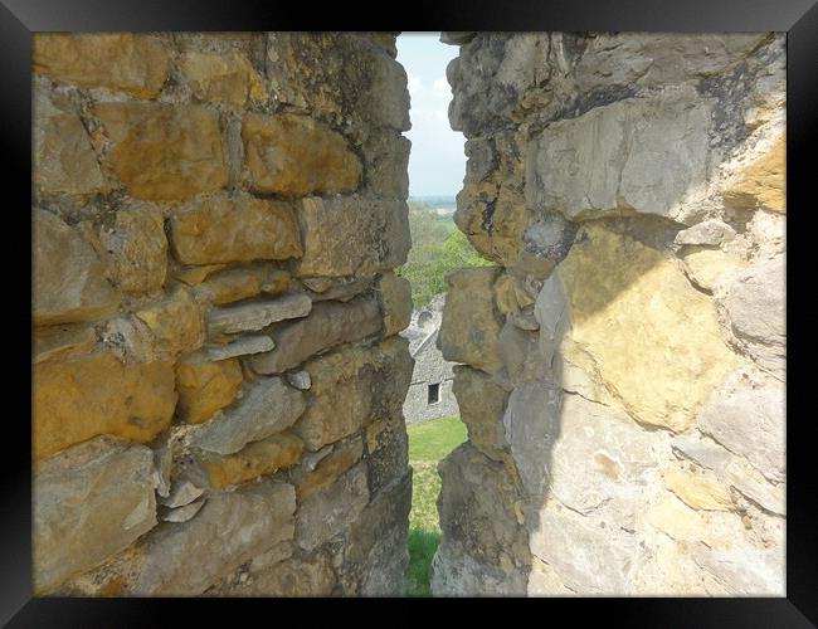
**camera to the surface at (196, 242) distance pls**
I'd say 1.231 metres.

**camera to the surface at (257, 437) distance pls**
I'd say 1.353 metres.

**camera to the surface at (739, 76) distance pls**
I'd say 1.034 metres.

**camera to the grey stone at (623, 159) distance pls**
I'd say 1.178 metres.

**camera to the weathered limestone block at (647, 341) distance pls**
I'd say 1.178 metres.

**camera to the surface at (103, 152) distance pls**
I'd say 1.106 metres.

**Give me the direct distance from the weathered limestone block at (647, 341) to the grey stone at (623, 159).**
Just about 0.308 metres.

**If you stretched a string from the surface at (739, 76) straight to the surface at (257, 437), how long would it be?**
Around 1.023 metres, point to point.

